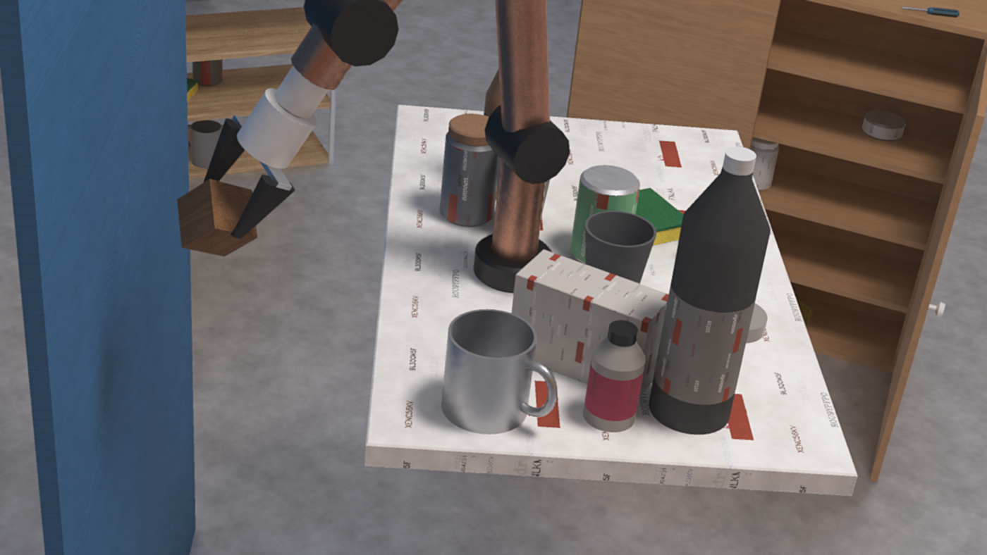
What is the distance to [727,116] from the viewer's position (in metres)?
3.078

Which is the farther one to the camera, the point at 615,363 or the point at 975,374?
the point at 975,374

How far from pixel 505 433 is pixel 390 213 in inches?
18.32

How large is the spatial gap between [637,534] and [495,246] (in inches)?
43.52

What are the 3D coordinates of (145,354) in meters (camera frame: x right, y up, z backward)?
(-0.464, -0.103, -1.970)

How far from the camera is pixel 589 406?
1.549 meters

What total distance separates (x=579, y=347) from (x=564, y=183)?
45.9 cm

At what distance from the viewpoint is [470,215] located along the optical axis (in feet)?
6.138

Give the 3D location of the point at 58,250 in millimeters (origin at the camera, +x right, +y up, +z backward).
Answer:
(-422, 26, -1435)

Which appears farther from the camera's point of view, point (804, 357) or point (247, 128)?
point (804, 357)

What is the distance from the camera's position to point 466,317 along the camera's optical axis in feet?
5.066

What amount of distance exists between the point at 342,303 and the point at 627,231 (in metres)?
1.586

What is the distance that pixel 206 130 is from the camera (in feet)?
12.242

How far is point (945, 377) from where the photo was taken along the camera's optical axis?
10.636 ft

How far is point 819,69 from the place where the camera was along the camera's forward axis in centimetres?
299.5

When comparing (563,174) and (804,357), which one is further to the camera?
(563,174)

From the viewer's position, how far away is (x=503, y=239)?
174.7 centimetres
